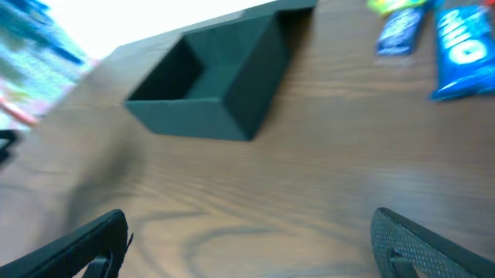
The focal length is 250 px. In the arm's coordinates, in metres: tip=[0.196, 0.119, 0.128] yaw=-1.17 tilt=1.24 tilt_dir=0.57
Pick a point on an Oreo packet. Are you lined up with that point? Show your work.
Oreo packet: at (466, 45)
Spot straight below the gripper: below the picture
Error right in the picture ≈ 0.180 m
Error up in the picture ≈ 0.186 m
Picture right, in the arm's axes = (cos(yaw), sin(yaw)) = (cos(-1.17), sin(-1.17)) = (0.390, -0.921)
Picture up, in the arm's axes = (-sin(yaw), cos(yaw)) = (0.921, 0.390)
Move = error right × picture right + error up × picture up = 0.180 × (0.390, -0.921) + 0.186 × (0.921, 0.390) = (0.242, -0.093) m
Target = tip + move = (0.196, 0.119) + (0.242, -0.093) = (0.438, 0.026) m
Distance to move = √(0.242² + (-0.093)²) = 0.259 m
Lined up (within 0.02 m)? 0.259 ≥ 0.02, so no
